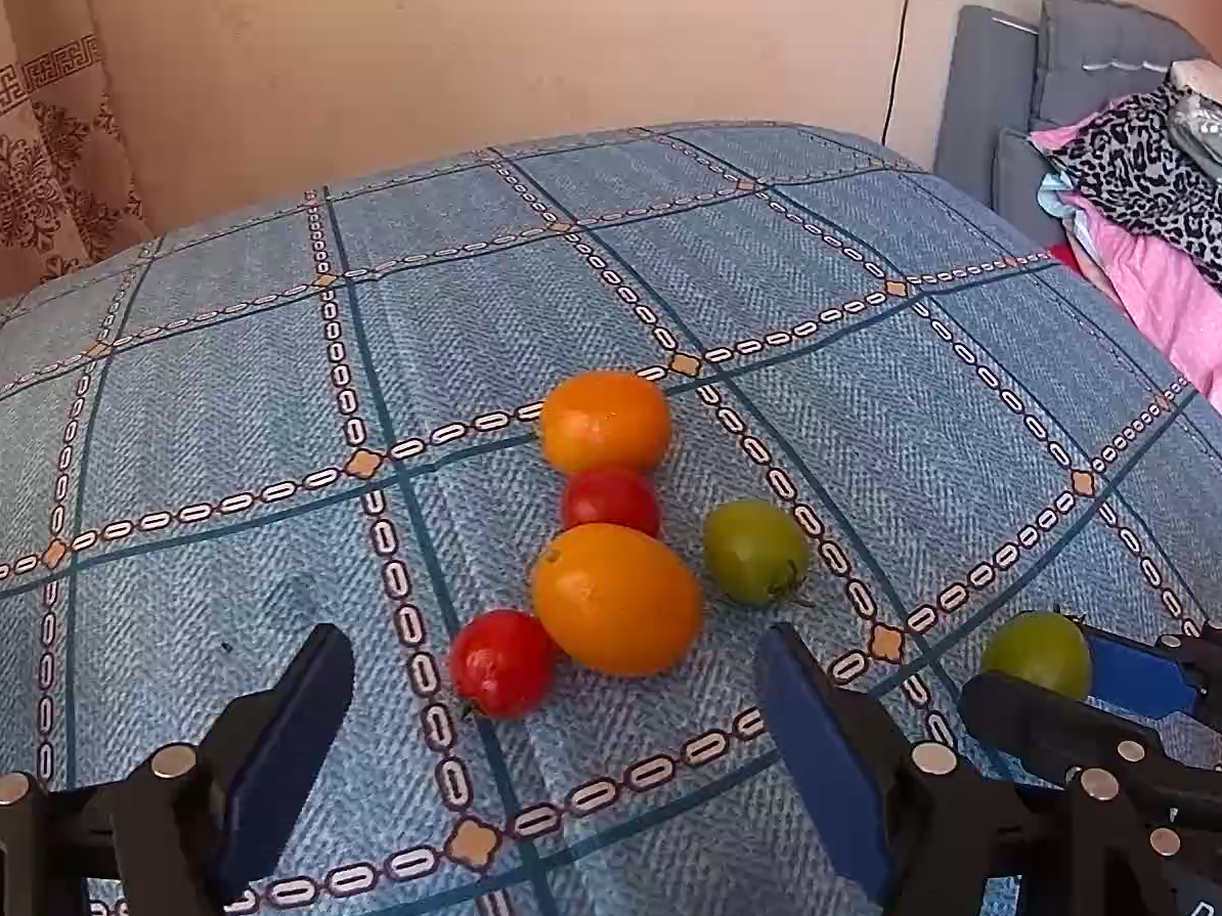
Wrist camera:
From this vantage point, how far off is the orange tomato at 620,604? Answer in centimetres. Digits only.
14.0
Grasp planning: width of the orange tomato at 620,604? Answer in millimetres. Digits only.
42
